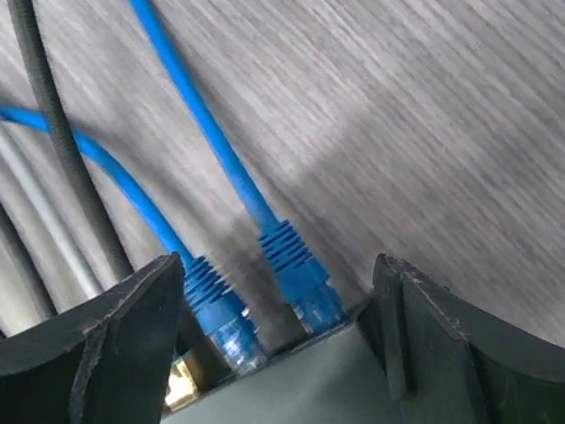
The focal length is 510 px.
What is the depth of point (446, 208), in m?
0.15
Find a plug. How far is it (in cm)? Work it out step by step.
Location: (302, 278)
Edge pixels: (281, 290), (322, 266)
Apparent size = sqrt((322 - 281)^2 + (290 - 266)^2) = 48 px
Real size ≈ 1.4 cm
Distance from the camera = focal length * real size / apparent size = 510 * 1.4 / 48 = 14.9 cm
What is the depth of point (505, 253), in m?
0.15
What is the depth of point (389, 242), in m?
0.16
